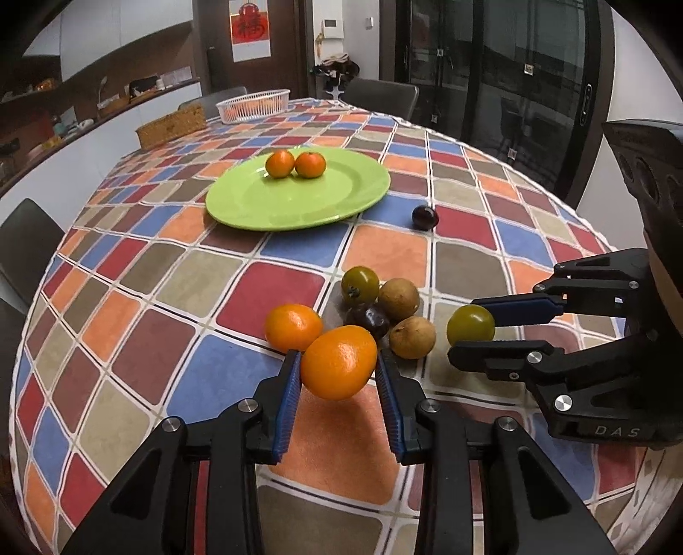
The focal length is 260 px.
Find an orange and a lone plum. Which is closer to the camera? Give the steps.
Orange: pixel (338, 362), depth ~ 10.6 cm
Lone plum: pixel (425, 217), depth ~ 23.4 cm
Depths: 10.6 < 23.4
Closer: orange
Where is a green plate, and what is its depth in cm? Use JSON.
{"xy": [278, 205], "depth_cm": 27.4}
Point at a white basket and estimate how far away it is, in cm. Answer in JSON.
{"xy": [253, 105], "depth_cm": 65.8}
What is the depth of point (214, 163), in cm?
40.9
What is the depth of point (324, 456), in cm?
12.1
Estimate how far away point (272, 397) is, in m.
0.085
